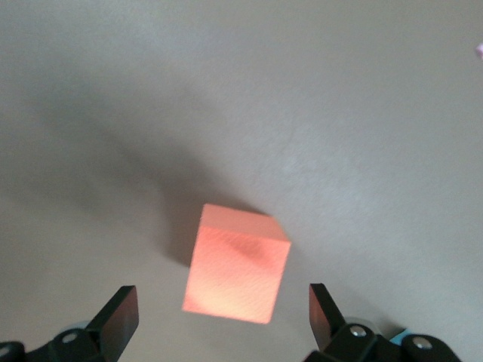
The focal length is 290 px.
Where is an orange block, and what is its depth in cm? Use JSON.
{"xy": [242, 246], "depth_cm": 18.6}
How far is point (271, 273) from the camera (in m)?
0.190
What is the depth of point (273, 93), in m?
0.228
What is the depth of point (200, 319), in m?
0.257
